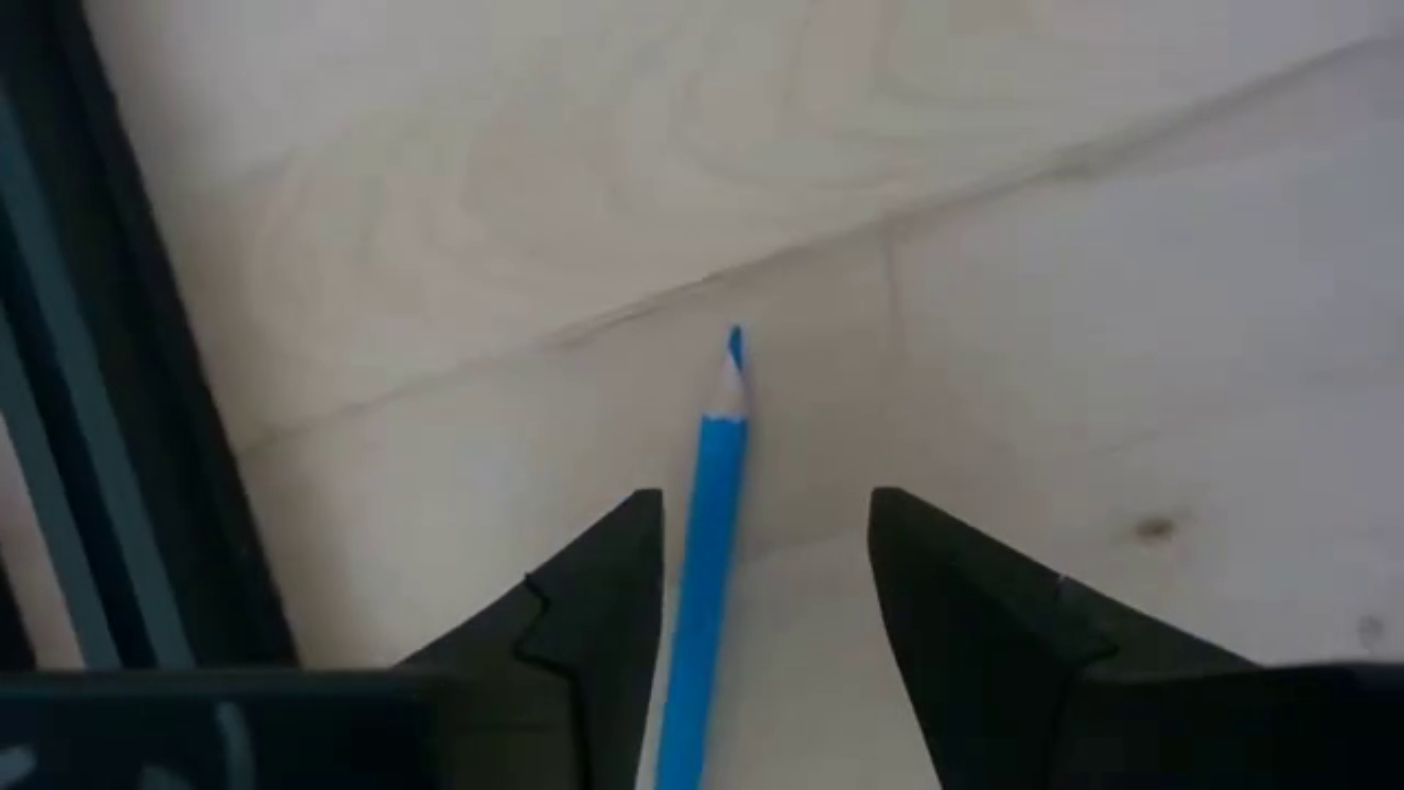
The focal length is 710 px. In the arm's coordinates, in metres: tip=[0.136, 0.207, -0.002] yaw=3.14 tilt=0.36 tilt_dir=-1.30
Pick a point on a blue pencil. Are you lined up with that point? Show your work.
Blue pencil: pixel (714, 573)
Where the gripper would land: (774, 510)
Error right in the image ≈ -0.010 m
Error up in the image ≈ -0.011 m
Image right, in the arm's axes = (cos(yaw), sin(yaw)) = (cos(3.14), sin(3.14)) = (-1.000, 0.002)
Image up, in the arm's axes = (-sin(yaw), cos(yaw)) = (-0.002, -1.000)
Move = error right * image right + error up * image up = -0.010 * (-1.000, 0.002) + (-0.011) * (-0.002, -1.000) = (0.010, 0.011) m
Target = tip + move = (0.136, 0.207) + (0.010, 0.011) = (0.146, 0.218) m
Distance to move = sqrt(0.010^2 + 0.011^2) = 0.015 m
Lined up (within 0.02 m)? 0.015 < 0.02, so yes
